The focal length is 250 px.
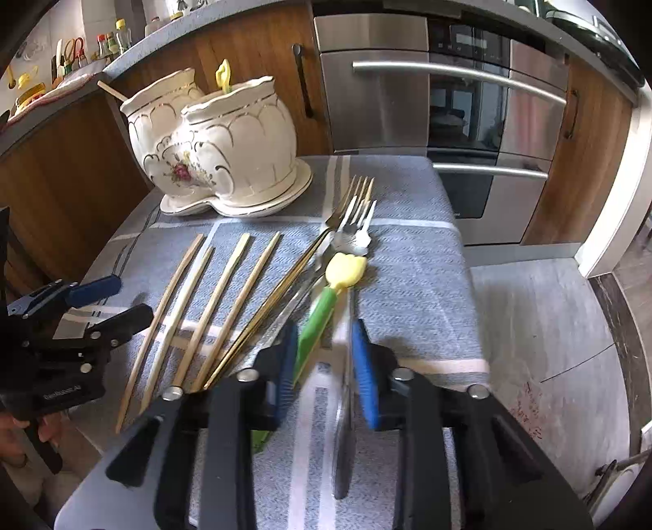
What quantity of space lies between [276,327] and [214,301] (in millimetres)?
55

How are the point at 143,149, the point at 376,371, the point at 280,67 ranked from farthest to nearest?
the point at 280,67
the point at 143,149
the point at 376,371

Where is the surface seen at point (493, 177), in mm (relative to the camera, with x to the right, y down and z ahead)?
(423, -224, 489)

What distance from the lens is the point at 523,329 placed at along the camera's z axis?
578 mm

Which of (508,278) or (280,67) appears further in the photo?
(508,278)

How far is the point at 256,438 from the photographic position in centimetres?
10.6

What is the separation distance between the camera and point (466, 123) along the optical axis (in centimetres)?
40.4

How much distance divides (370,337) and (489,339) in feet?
2.175

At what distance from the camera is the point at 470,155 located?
18.15 inches

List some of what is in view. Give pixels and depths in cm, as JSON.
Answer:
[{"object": "gold fork", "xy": [335, 219], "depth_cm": 20.8}, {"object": "slim metal handle", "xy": [346, 408], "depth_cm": 11.4}, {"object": "silver fork", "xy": [362, 239], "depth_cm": 17.6}, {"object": "yellow-headed utensil", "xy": [346, 271], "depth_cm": 16.0}, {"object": "grey striped cloth", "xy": [408, 196], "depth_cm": 21.8}]

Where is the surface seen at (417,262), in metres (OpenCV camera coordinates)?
(0.066, -0.003, 0.167)

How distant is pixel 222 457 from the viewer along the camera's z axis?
0.044m

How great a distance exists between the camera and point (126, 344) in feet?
0.505

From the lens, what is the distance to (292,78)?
1.185 ft

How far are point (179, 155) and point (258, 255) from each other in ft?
0.385

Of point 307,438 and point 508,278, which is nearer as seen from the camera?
point 307,438

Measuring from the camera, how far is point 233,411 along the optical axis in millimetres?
61

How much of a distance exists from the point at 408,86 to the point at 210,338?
19.68 inches
